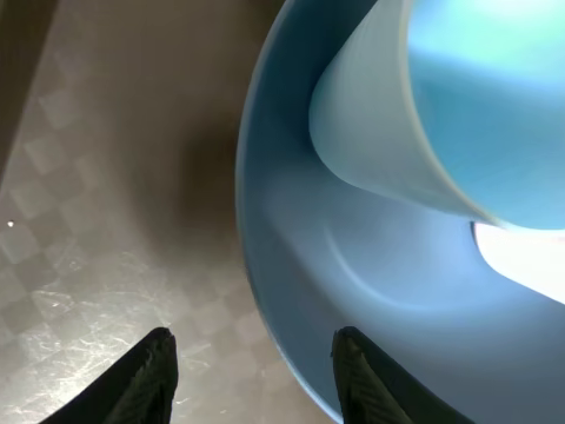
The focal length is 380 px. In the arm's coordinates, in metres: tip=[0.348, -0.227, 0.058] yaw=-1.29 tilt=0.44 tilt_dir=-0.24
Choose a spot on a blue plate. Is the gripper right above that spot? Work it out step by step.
Blue plate: pixel (364, 260)
Where the gripper would land: (212, 282)
Gap right in the image ~ 0.065 m
Gap up in the image ~ 0.007 m
Image right, in the arm's axes = (cos(yaw), sin(yaw)) = (cos(-1.29), sin(-1.29)) = (0.277, -0.961)
Image up, in the arm's axes = (-sin(yaw), cos(yaw)) = (0.961, 0.277)
Move = gap right * image right + gap up * image up = 0.065 * (0.277, -0.961) + 0.007 * (0.961, 0.277) = (0.025, -0.061) m
Goal = tip + move = (0.348, -0.227) + (0.025, -0.061) = (0.373, -0.288) m
Distance to move = sqrt(0.025**2 + (-0.061)**2) = 0.066 m
Lined up (within 0.02 m)? 0.066 >= 0.02, so no
